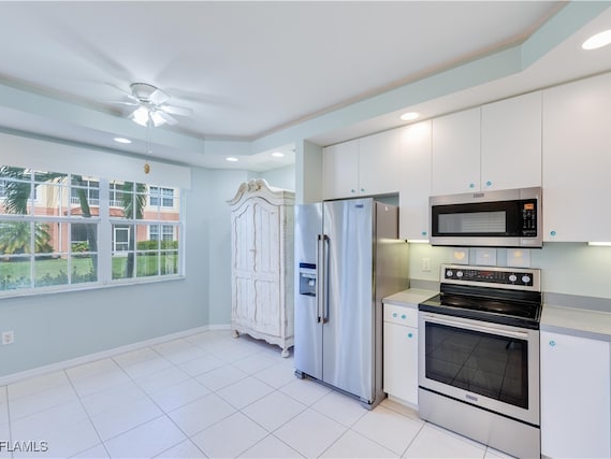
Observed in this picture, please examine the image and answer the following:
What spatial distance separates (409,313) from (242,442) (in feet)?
4.90

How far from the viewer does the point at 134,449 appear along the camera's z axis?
1916mm

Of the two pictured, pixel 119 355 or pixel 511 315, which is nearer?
pixel 511 315

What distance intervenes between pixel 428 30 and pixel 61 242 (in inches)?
150

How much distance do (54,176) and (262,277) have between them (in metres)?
2.42

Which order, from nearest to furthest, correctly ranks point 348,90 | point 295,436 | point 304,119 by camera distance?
1. point 295,436
2. point 348,90
3. point 304,119

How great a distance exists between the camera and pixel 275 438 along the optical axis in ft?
6.53

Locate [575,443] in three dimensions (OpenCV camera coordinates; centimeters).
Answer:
(153, 121, 156)

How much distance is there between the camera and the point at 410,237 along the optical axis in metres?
2.48

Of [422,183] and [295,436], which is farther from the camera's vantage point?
[422,183]

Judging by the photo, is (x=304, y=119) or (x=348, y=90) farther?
(x=304, y=119)

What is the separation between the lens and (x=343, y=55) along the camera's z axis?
1.89m

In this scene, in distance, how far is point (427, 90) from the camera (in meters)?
2.08

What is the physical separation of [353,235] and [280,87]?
1343 mm

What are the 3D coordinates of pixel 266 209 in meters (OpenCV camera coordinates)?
(-0.46, -0.25, 3.50)

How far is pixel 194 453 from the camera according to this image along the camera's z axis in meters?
1.87

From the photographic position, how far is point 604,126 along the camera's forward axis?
5.42 ft

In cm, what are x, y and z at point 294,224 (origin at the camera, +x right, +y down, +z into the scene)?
(-11, -6, 319)

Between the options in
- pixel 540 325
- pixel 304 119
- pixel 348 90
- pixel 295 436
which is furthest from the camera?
pixel 304 119

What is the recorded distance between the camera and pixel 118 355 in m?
3.39

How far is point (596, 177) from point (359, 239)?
1542 millimetres

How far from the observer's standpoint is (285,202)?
3362mm

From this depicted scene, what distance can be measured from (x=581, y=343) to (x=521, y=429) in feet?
2.16
